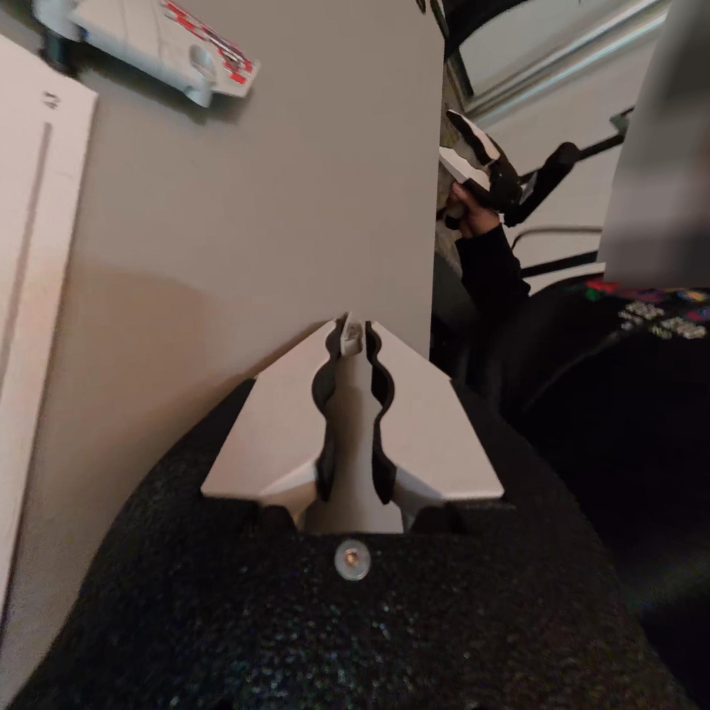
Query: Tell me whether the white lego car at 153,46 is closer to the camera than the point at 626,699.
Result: no
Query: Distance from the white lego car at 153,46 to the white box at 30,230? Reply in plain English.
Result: distance from the white box at 30,230 to the white lego car at 153,46 is roughly 60 mm
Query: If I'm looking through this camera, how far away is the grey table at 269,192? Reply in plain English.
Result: From the look of it, the grey table at 269,192 is 128 mm from the camera.
